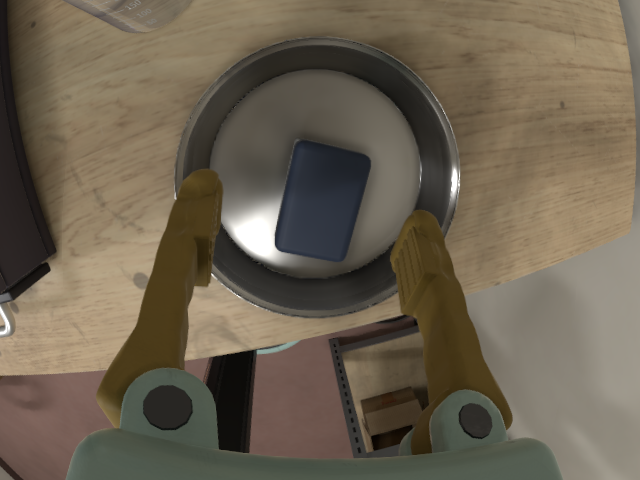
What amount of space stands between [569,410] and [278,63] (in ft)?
2.26

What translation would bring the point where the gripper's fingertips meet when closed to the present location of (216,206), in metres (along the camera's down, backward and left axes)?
(-0.004, 0.024, 0.033)

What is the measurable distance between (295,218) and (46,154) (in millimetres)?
188

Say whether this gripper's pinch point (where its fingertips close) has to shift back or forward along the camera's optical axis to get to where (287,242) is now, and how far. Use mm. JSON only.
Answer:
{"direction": "forward", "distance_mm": 33}

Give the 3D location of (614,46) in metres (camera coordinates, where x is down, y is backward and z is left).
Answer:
(-0.180, -0.179, -0.275)

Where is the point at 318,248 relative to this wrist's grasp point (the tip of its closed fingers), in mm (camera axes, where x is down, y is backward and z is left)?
(12, -35, -2)

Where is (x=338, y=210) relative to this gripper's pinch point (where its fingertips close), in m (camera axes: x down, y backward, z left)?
(-0.007, -0.030, -0.012)

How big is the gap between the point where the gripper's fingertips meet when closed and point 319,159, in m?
0.04

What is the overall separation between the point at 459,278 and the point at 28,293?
36.1 cm

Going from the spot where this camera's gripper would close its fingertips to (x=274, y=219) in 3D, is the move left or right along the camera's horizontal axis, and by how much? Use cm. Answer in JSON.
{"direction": "left", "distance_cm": 2.4}

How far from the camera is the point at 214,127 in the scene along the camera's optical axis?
0.543 feet

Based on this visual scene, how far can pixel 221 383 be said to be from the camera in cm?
67.2

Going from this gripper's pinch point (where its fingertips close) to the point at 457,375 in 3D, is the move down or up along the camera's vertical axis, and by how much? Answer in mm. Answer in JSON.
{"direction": "down", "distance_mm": 43}

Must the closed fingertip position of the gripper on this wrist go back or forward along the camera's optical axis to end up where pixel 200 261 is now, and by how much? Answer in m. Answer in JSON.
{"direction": "back", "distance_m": 0.037}

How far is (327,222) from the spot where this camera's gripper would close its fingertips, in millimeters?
32

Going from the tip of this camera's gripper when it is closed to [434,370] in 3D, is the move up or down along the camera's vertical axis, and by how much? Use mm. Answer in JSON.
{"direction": "down", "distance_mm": 46}

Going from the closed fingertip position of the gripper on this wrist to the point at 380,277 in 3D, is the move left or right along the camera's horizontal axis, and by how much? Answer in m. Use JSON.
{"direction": "right", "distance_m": 0.040}

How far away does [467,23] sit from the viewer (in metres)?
0.17

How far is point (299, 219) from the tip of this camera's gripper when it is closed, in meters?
0.03

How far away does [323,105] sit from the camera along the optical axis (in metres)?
0.17
